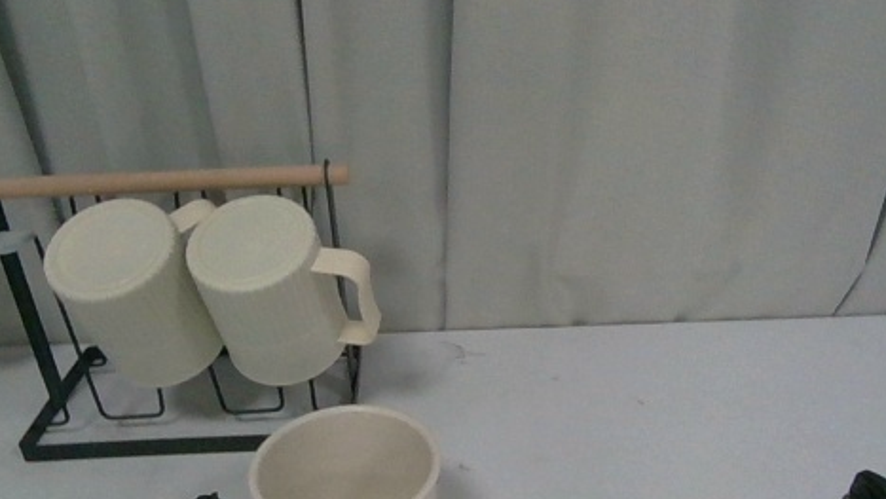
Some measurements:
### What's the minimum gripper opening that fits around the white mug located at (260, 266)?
87 mm

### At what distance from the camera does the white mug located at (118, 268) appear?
412 mm

